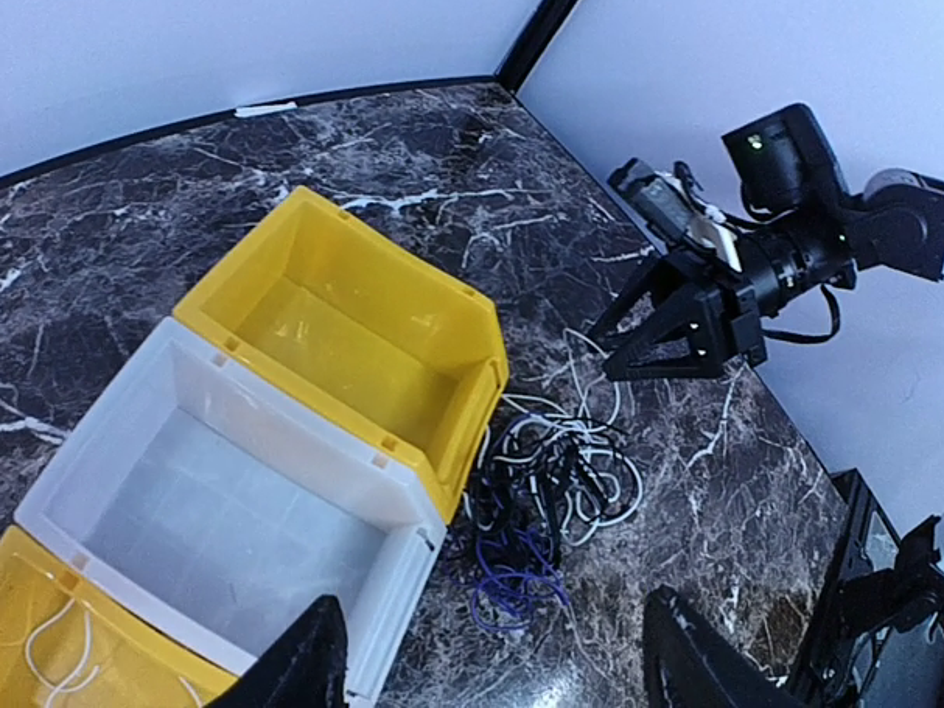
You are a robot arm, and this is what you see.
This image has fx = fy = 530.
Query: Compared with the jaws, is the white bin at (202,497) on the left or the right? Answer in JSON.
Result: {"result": "left"}
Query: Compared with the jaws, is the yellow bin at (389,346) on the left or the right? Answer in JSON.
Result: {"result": "left"}
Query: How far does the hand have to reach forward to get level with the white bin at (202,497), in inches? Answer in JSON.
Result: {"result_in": 5.4}
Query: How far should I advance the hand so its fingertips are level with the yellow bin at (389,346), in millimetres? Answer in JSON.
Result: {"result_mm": 267}
